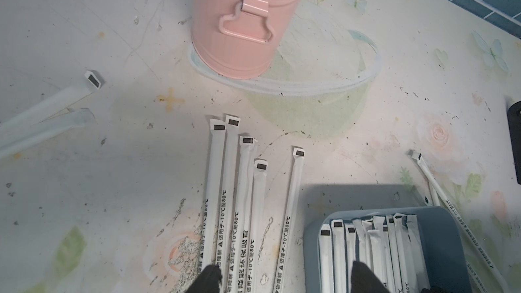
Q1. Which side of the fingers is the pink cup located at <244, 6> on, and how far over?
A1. 2.8 cm left

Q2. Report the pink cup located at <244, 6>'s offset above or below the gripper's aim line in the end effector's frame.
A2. 9.6 cm up

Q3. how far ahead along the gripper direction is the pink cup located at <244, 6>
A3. 11.3 cm

